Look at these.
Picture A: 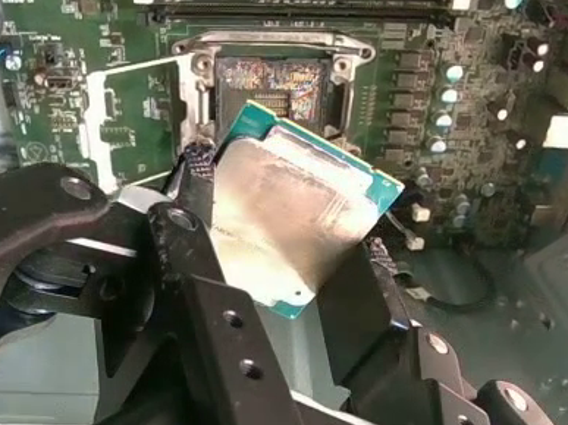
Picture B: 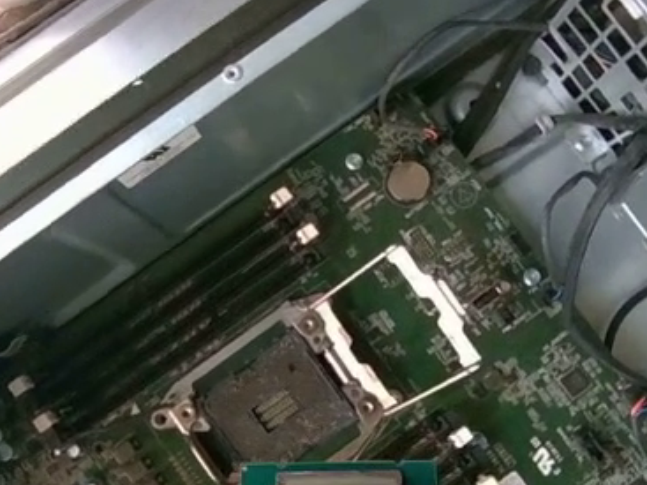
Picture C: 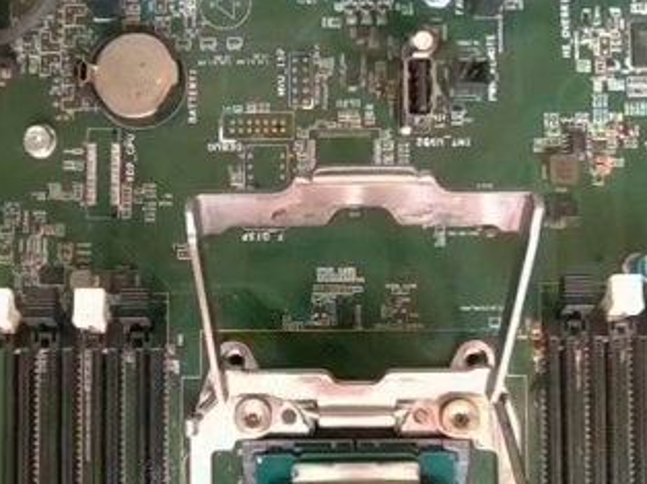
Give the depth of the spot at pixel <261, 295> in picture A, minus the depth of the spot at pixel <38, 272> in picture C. -3.2 cm
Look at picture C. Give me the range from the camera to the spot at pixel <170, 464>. 18.6 cm
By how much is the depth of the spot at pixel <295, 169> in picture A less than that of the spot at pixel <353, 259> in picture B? 19.6 cm
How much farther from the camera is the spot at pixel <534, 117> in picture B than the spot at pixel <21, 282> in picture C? 17.2 cm
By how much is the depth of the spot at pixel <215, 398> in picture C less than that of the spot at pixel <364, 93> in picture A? 13.1 cm
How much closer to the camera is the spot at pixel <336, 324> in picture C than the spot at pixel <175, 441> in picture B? 13.2 cm
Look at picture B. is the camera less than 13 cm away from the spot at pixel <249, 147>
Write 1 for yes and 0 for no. 0
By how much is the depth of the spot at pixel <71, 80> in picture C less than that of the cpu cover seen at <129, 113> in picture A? 12.0 cm
